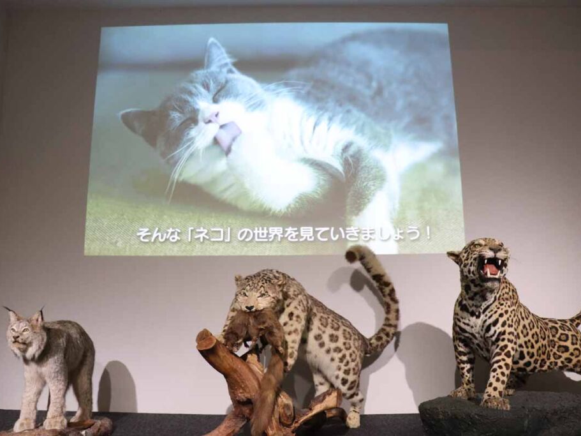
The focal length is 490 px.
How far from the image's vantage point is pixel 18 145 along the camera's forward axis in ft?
11.5

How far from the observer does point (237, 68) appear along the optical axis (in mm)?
3537

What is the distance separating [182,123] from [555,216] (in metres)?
2.62

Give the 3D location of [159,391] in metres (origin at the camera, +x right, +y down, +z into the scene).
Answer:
(-0.82, 1.09, 3.11)

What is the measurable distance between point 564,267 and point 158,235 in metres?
2.69

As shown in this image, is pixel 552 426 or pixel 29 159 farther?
pixel 29 159

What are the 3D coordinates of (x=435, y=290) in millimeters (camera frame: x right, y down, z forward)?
(937, 471, 3155)

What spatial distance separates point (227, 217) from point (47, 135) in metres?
1.43

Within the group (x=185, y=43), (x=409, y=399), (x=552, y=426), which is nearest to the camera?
(x=552, y=426)

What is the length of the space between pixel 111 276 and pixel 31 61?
5.63ft

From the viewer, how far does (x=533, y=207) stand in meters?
3.25

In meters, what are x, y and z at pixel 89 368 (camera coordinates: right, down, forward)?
(-1.11, 0.83, 2.74)

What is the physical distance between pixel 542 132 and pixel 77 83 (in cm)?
330

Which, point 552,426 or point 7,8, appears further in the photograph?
point 7,8

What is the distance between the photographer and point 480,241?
2447 mm

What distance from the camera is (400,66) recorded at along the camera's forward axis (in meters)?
3.48

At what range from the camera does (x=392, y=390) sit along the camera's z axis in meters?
3.03

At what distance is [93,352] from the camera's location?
280cm

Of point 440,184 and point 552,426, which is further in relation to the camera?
point 440,184

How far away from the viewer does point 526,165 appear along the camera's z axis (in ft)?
10.9

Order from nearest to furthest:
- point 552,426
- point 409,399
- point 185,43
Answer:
1. point 552,426
2. point 409,399
3. point 185,43

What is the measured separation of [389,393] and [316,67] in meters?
2.26

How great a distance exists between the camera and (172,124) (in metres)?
3.47
